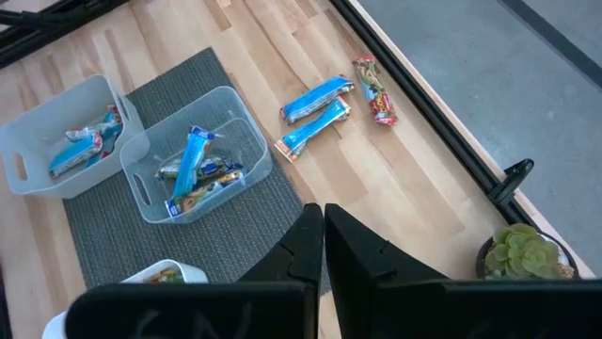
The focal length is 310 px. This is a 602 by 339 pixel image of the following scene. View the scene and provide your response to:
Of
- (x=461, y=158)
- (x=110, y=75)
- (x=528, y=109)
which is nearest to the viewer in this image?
(x=461, y=158)

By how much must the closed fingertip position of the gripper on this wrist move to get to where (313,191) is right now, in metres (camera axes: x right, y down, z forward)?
(0.012, 0.018, 0.365)

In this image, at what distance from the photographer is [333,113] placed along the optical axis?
1.589ft

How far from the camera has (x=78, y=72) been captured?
61.4 cm

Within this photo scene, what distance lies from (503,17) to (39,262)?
1957 millimetres

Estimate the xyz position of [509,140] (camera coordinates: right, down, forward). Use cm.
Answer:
(89.6, -11.4, 129.6)

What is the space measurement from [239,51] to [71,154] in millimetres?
338

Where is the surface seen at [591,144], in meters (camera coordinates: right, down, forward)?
(1.203, -0.094, 1.251)

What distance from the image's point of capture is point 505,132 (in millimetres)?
1310

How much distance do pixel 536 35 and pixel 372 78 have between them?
1.468 meters

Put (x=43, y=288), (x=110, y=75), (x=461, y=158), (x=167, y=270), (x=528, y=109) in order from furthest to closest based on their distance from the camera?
1. (x=528, y=109)
2. (x=110, y=75)
3. (x=43, y=288)
4. (x=461, y=158)
5. (x=167, y=270)

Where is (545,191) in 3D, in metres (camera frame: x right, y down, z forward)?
(0.983, 0.096, 1.213)

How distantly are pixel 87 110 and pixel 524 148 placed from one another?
4.974 feet

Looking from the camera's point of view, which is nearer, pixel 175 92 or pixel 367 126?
pixel 367 126

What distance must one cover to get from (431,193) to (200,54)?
0.479 metres

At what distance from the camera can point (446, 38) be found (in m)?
1.493

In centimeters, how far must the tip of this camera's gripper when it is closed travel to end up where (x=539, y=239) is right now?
35.5

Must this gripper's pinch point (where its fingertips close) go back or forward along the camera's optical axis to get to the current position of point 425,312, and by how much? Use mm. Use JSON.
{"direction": "back", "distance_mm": 67}

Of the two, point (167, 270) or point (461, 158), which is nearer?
point (167, 270)

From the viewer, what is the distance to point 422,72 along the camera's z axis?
56.86 inches

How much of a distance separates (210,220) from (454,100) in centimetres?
129.6

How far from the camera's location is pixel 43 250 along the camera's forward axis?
1.655 feet

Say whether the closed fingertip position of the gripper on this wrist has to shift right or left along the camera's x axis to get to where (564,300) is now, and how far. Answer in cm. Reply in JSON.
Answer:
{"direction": "right", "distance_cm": 2.0}

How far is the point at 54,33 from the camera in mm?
643

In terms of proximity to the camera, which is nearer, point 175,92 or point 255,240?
point 255,240

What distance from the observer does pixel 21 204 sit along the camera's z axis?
53.7 centimetres

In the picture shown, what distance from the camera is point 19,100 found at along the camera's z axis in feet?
2.013
